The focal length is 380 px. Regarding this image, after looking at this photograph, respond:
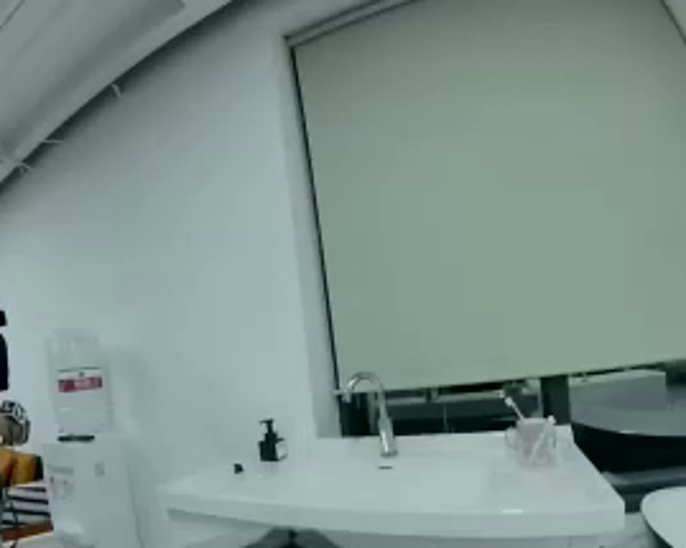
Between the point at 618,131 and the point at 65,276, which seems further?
the point at 65,276

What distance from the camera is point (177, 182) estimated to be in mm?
1651

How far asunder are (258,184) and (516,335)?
1075mm

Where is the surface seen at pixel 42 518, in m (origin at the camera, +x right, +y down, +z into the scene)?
(-1.467, 1.166, 1.295)

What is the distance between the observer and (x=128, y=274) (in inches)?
66.23

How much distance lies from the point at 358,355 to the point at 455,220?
0.598m

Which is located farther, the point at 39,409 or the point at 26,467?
the point at 39,409

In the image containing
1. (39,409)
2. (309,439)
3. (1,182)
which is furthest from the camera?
(1,182)

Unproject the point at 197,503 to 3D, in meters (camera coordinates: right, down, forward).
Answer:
(-0.336, 0.538, 0.762)

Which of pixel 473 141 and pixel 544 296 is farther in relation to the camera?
pixel 473 141

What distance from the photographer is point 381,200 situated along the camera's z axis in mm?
1489

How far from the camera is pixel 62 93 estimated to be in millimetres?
1953

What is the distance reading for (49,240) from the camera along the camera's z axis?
2031 millimetres

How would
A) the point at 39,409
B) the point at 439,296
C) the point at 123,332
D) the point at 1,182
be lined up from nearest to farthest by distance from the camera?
the point at 439,296 → the point at 123,332 → the point at 39,409 → the point at 1,182

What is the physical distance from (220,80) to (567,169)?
57.38 inches

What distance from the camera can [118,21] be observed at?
170.5 centimetres

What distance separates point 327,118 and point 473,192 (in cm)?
68.4

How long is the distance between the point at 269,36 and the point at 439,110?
81.9 centimetres

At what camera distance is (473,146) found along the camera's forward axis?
140.5cm

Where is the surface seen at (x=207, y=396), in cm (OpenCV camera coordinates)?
(-53.2, 47.8, 140.4)

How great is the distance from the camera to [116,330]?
1.664 m

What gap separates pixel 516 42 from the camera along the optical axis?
141.0 cm

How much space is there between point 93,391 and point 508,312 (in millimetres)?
1724
